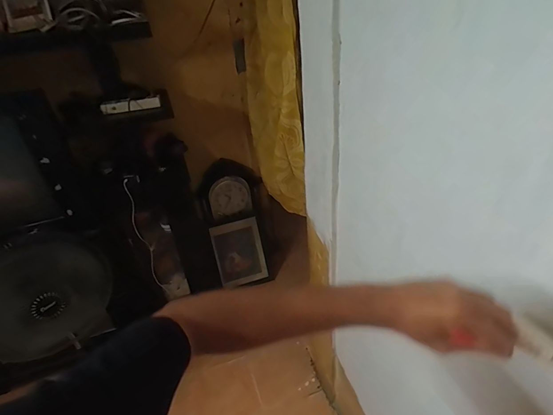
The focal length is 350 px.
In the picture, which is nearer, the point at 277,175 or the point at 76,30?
the point at 76,30

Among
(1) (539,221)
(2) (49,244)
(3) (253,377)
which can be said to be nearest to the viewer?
(1) (539,221)

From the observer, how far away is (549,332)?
16.32 inches

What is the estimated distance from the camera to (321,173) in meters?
0.980

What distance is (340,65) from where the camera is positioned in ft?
2.493

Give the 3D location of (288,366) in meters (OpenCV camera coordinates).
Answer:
(0.060, 0.766, 1.666)

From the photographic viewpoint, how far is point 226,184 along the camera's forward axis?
1.981m

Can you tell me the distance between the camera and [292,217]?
2186mm

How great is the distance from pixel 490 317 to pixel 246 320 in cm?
26.1

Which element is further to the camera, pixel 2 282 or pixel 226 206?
pixel 226 206

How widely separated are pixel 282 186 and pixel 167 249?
0.726 m

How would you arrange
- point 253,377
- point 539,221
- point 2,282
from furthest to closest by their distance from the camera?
1. point 253,377
2. point 2,282
3. point 539,221

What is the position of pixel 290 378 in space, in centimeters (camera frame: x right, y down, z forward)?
(6.7, 80.6, 163.0)

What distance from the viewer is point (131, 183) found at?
145.9 centimetres

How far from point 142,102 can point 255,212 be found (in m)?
0.988

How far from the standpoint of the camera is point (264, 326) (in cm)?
41.6

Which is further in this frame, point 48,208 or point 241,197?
point 241,197

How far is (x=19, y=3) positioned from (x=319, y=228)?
50.38 inches

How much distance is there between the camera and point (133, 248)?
164.0 centimetres

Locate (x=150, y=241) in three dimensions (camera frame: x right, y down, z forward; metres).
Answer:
(-0.626, 0.171, 1.726)

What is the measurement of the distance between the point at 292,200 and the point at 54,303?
95.0cm

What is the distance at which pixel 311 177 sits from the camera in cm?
106.4

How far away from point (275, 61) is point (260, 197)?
87.3 cm
